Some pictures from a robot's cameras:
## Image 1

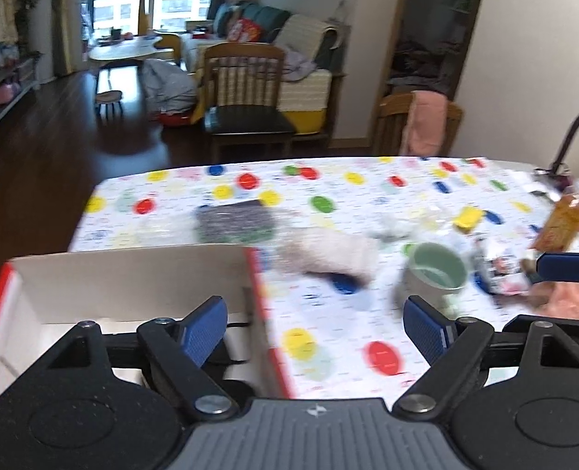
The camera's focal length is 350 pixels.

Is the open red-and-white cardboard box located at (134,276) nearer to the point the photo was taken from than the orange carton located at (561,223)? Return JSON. {"estimate": true}
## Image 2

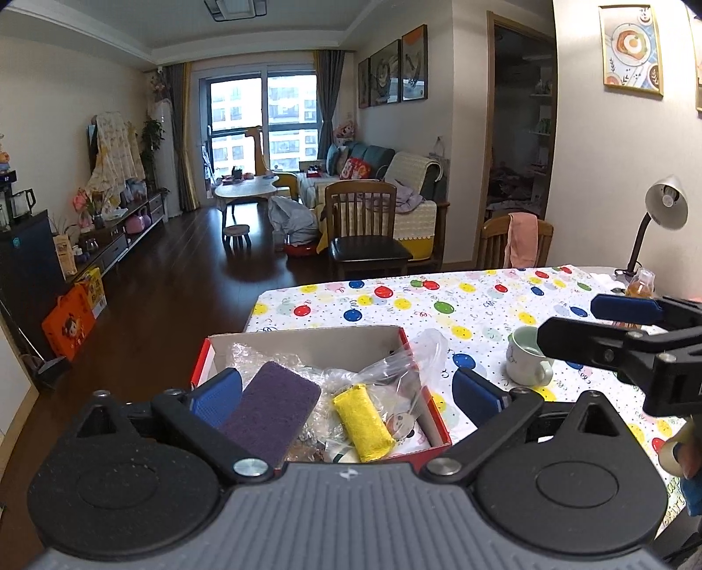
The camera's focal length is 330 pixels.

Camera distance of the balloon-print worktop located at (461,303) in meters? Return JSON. {"estimate_m": 0.722}
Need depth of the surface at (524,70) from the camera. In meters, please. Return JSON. {"estimate_m": 2.702}
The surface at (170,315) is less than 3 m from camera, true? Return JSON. {"estimate": true}
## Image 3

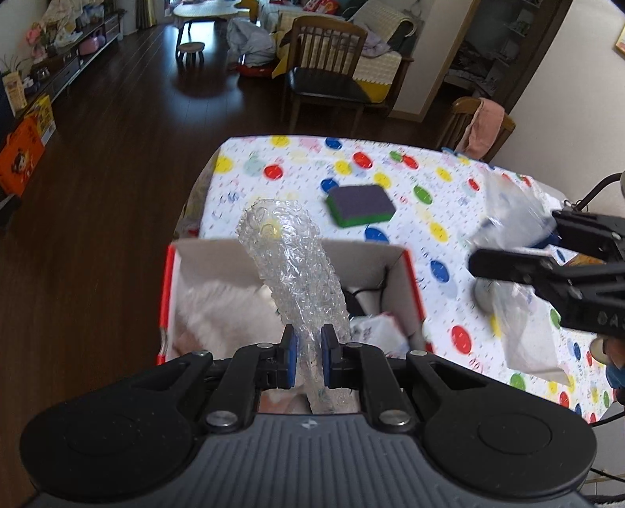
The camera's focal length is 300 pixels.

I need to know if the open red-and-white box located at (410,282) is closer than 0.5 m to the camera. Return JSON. {"estimate": true}
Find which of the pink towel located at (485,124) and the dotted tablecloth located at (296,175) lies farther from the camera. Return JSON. {"estimate": "pink towel"}
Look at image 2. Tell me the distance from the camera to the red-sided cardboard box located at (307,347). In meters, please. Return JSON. {"estimate_m": 0.458}
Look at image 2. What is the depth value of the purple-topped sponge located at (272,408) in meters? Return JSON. {"estimate_m": 0.305}
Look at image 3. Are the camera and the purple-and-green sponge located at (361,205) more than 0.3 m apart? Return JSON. {"estimate": true}
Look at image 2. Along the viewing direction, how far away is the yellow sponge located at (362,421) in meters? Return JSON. {"estimate_m": 0.332}
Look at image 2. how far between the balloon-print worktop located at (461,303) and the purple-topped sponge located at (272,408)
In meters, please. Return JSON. {"estimate_m": 0.542}
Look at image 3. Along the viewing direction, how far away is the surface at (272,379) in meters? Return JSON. {"estimate_m": 0.098}
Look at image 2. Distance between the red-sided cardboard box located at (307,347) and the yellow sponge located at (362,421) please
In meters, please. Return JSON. {"estimate_m": 0.157}
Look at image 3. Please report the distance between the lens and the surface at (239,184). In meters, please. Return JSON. {"estimate_m": 0.494}
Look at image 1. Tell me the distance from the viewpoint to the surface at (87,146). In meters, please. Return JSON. {"estimate_m": 2.161}
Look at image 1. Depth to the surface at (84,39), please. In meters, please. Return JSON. {"estimate_m": 3.573}
